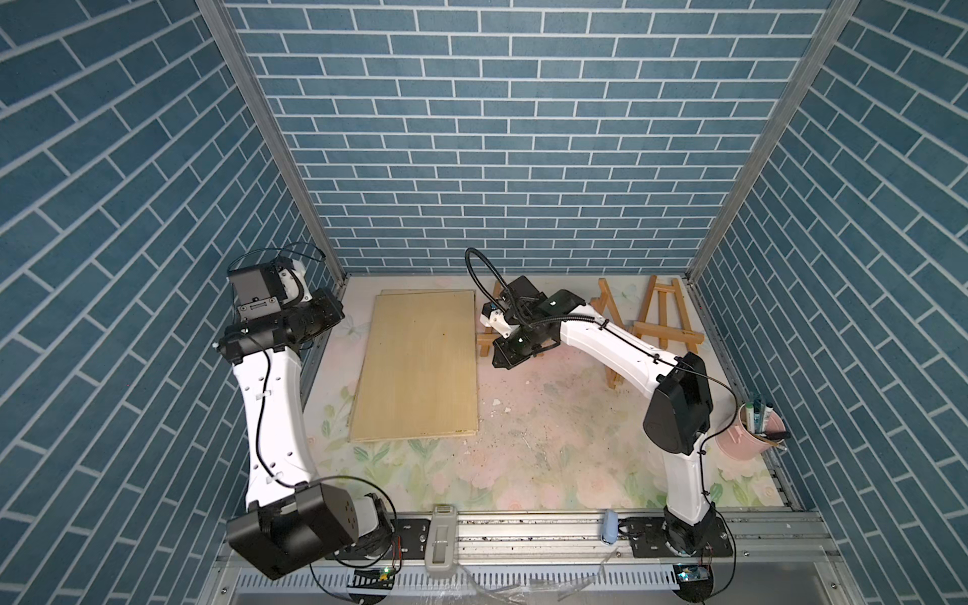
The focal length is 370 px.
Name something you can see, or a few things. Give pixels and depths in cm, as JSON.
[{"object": "grey rail clamp handle", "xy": [442, 527], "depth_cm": 73.9}]
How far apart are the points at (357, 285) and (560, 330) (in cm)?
83.3
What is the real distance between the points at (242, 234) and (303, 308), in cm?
34.4
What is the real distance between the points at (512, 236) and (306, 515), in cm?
91.8
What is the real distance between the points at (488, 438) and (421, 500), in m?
0.196
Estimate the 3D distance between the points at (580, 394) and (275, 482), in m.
0.732
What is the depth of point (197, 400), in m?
0.683
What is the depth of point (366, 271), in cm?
126.8
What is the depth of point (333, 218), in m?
1.103
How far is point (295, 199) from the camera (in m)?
1.014
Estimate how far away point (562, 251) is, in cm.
119.8
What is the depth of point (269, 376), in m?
0.446
